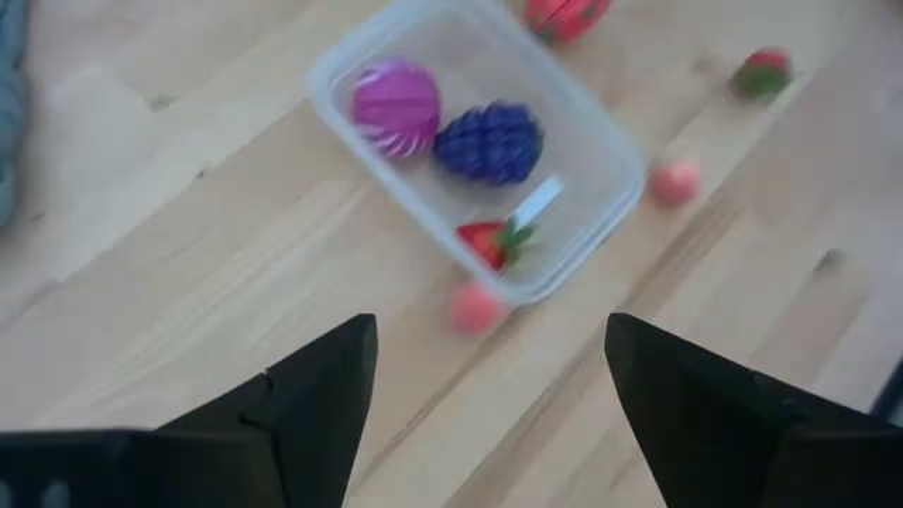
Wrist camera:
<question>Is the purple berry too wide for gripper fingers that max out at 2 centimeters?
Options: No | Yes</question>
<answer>Yes</answer>
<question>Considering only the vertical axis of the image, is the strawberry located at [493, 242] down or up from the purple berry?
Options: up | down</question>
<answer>down</answer>
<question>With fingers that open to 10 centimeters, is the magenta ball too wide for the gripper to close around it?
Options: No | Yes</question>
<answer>No</answer>
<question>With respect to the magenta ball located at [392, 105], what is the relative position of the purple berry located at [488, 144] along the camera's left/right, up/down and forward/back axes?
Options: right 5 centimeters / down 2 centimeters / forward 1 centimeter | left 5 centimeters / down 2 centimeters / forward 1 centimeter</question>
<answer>right 5 centimeters / down 2 centimeters / forward 1 centimeter</answer>
